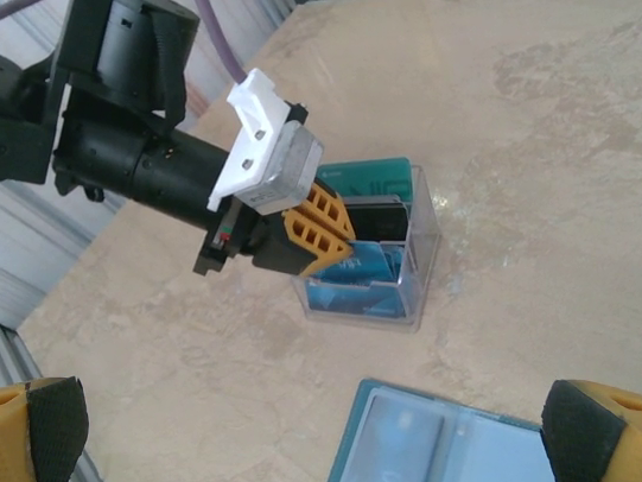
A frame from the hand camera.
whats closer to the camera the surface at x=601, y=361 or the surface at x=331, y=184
The surface at x=601, y=361.
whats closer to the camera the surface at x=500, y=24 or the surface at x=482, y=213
The surface at x=482, y=213.
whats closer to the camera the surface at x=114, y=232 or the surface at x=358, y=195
The surface at x=358, y=195.
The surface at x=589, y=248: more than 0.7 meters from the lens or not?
No.
